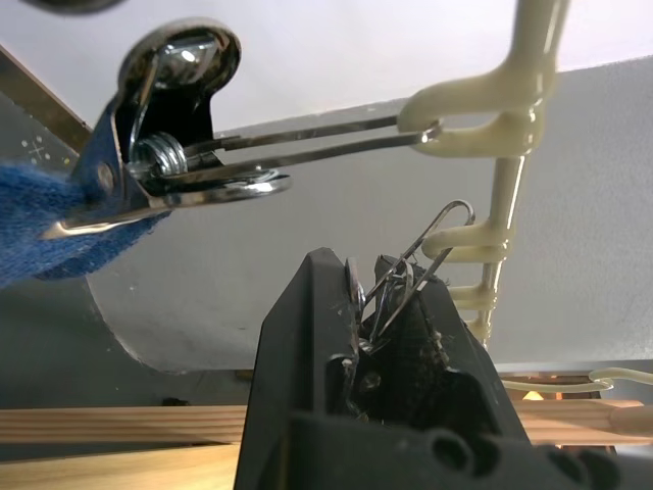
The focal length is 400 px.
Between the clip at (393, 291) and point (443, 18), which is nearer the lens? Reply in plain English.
Comparing point (443, 18) and the clip at (393, 291), the smaller distance from the camera belongs to the clip at (393, 291).
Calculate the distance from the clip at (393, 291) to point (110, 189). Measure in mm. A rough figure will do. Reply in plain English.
In the real scene, the clip at (393, 291) and point (110, 189) are separated by 72 millimeters, point to point.
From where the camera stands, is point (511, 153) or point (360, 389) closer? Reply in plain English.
Comparing point (511, 153) with point (360, 389), the nearer to the camera is point (360, 389).
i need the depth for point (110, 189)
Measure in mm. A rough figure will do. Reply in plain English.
In this image, the depth of point (110, 189) is roughly 97 millimeters.
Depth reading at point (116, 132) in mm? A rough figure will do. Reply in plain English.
Along the camera's viewing axis, point (116, 132) is 90 millimeters out.
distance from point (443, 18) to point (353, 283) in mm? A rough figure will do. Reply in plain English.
A string stretched from point (443, 18) to point (353, 283) would measure 666 millimeters.
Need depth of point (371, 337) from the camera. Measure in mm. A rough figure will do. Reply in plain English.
Point (371, 337) sits 81 millimeters from the camera.
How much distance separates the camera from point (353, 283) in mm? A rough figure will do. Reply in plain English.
The range from the camera to point (353, 283) is 79 millimeters.
